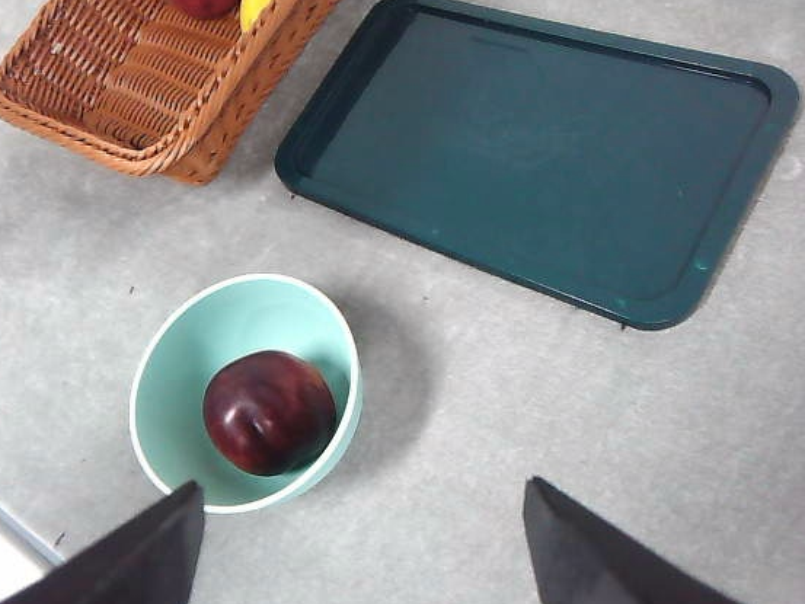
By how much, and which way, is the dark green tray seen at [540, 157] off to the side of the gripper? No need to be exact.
Right: 10 centimeters.
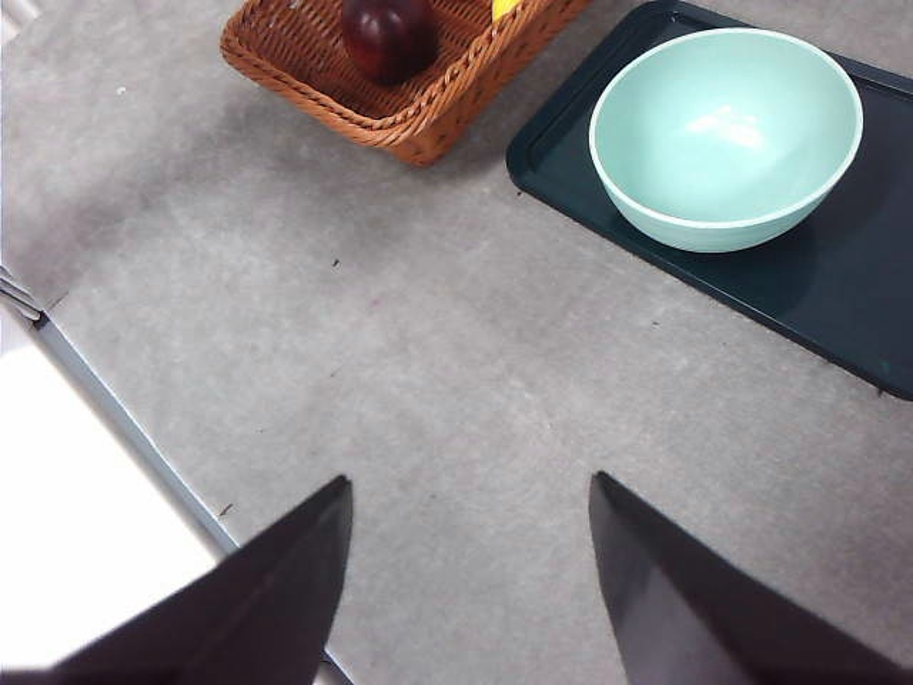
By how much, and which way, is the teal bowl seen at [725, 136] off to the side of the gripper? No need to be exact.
Right: 14 centimeters.
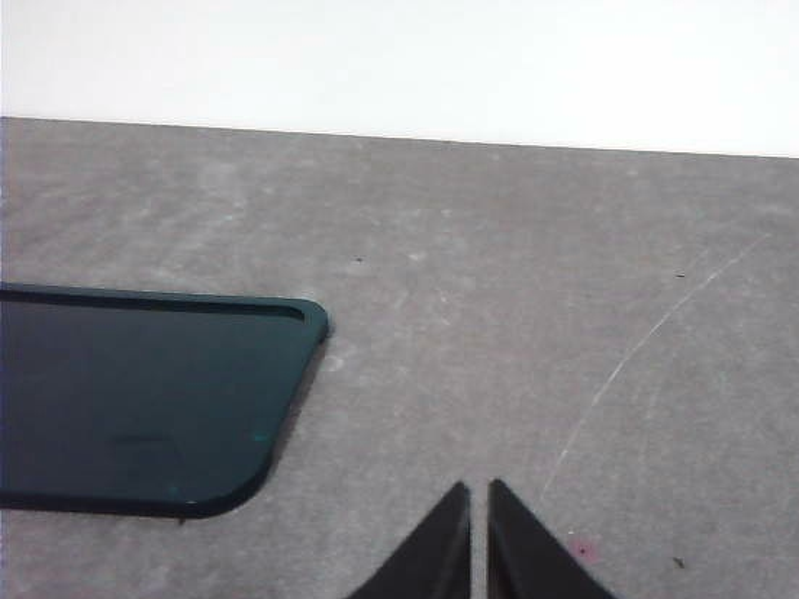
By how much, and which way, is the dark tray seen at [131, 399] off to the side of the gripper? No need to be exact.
Left: 17 centimeters.
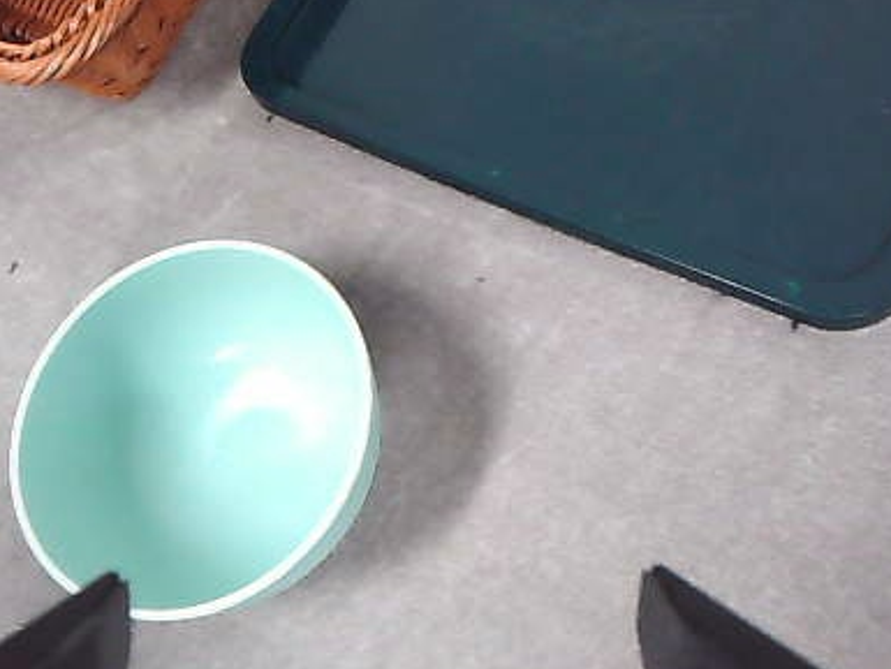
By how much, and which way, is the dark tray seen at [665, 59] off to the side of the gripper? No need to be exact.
Right: 10 centimeters.
